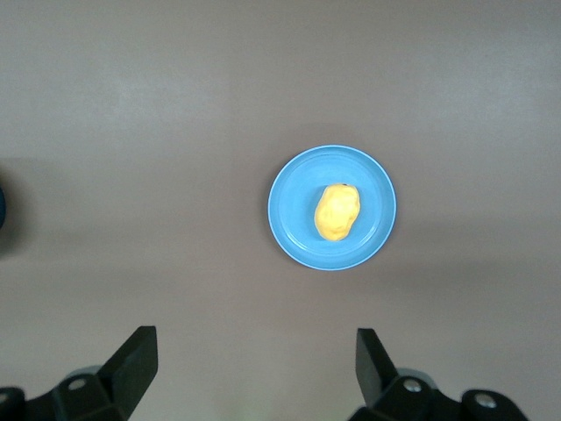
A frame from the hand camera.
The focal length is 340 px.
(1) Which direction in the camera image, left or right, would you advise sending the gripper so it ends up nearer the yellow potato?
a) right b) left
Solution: a)
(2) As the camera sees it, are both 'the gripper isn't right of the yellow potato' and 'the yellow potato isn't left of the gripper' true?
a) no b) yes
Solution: b)
